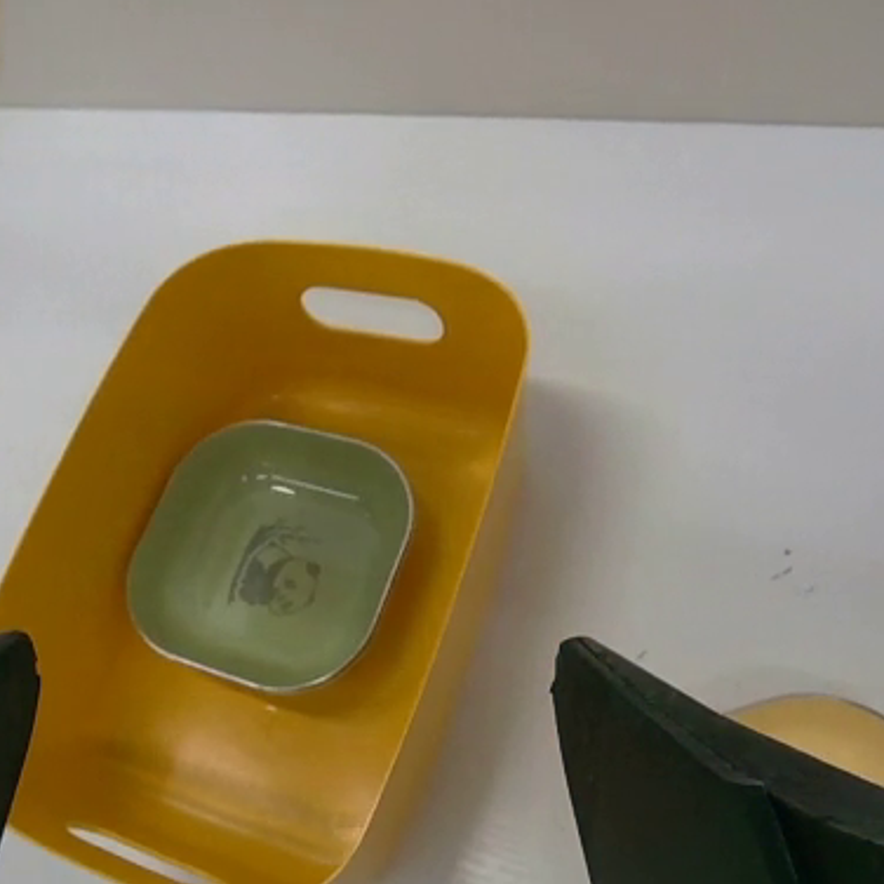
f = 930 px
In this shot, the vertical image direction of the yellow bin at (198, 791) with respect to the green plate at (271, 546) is down.
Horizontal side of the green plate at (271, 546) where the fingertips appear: right
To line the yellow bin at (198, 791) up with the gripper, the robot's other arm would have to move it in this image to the right.
